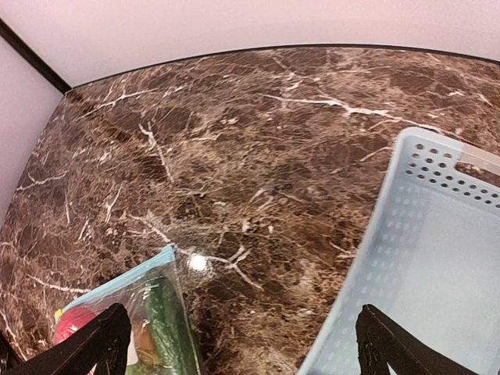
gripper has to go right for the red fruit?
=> No.
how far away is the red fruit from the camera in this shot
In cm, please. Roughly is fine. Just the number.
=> 24
